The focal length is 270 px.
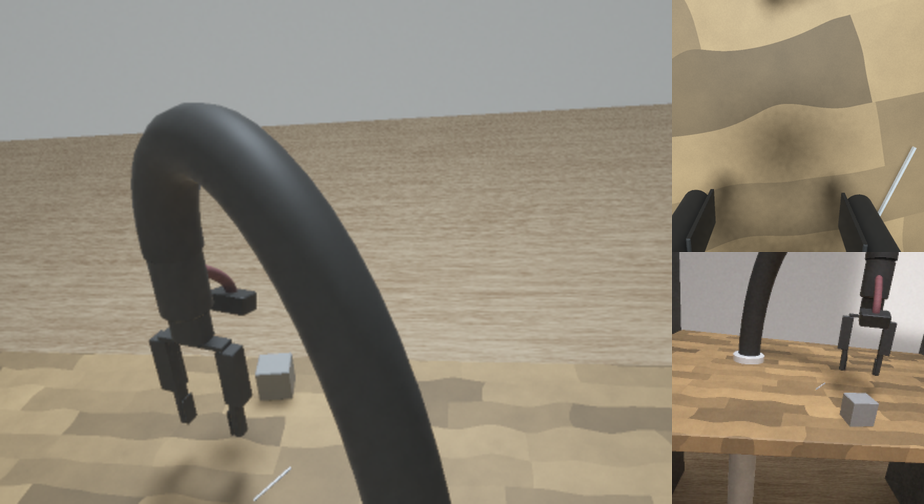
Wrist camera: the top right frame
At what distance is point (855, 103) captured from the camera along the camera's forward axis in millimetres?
172

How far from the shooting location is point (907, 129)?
17.9 centimetres

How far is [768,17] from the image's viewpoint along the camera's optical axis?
6.04 inches

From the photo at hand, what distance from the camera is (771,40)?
15.7cm

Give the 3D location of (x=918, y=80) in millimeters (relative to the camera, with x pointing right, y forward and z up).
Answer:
(72, 170, 28)

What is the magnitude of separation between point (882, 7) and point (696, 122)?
131 millimetres

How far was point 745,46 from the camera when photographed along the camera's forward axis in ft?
0.52

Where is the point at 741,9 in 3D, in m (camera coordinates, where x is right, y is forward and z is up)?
(-0.033, 0.151, 0.067)

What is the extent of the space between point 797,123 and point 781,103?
17 millimetres

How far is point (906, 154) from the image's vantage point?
0.605 feet

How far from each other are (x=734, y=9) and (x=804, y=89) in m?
0.06

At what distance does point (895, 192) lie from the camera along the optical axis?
0.632 feet

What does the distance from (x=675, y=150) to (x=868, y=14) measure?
147 mm

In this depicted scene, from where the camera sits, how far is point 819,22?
156 millimetres

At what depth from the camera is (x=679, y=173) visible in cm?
17.9

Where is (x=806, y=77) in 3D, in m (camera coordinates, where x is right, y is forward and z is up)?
(0.005, 0.165, 0.030)
